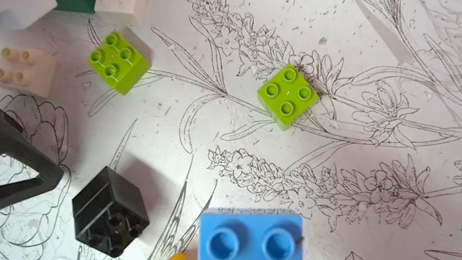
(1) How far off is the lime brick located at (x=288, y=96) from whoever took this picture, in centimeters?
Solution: 21.7 centimeters
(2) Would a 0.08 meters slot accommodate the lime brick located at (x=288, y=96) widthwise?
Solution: yes
